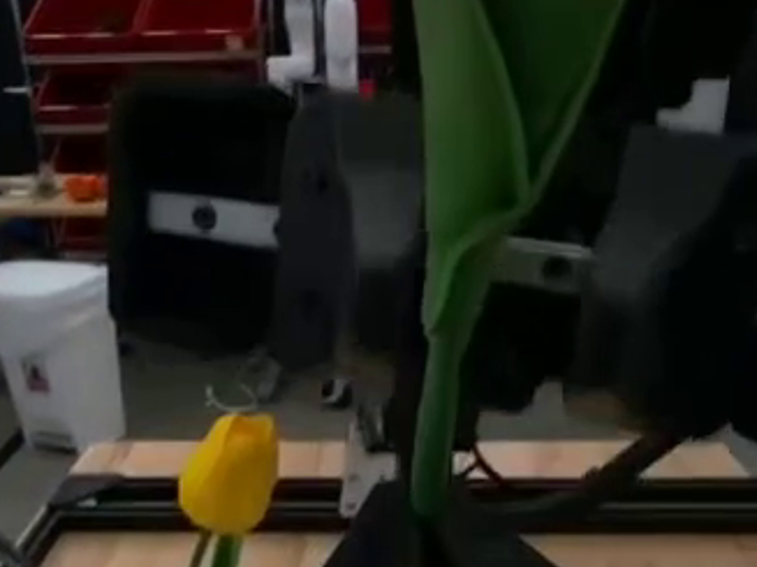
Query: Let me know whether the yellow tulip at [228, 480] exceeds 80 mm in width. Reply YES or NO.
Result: NO
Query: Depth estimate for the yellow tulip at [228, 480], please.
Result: 258 mm
